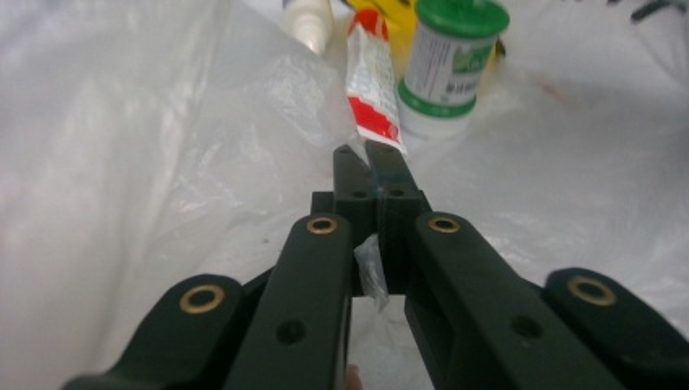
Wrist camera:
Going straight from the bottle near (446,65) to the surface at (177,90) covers 5.6 inches.
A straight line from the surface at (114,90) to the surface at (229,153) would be 3.3 inches long.
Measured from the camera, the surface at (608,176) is 6.8 inches away.
